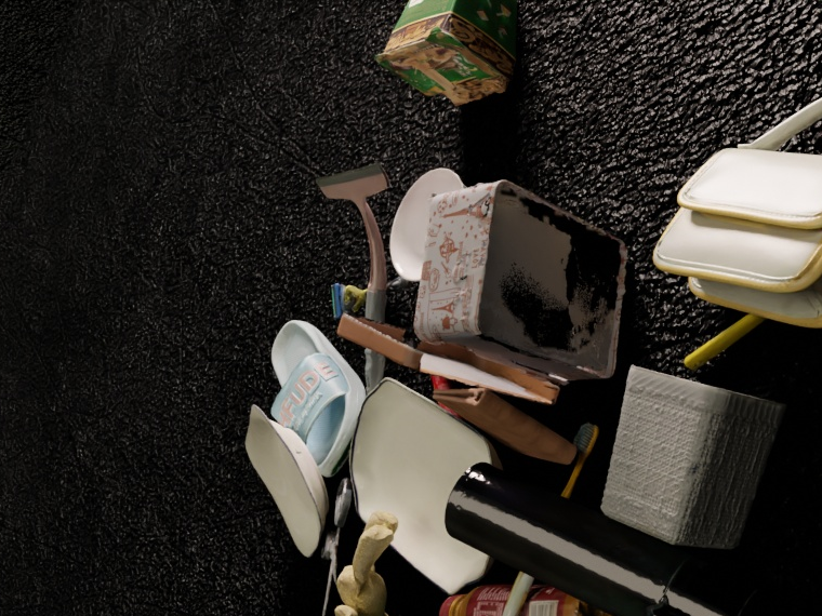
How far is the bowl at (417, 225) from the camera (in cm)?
102.3
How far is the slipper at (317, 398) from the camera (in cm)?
116.6
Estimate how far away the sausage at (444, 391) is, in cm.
101.0
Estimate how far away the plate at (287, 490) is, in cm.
112.4
